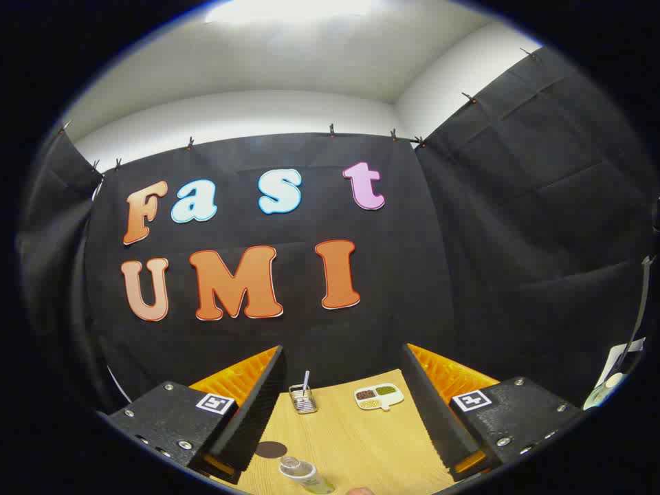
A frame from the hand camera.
[INFO] the surface at 482,243 distance from viewpoint: 77.8 centimetres
[INFO] estimated 3D distance, the surface at 511,368 to the white divided dish at 379,396: 54.6 centimetres
[INFO] range to the white divided dish at 379,396: 58.0 centimetres
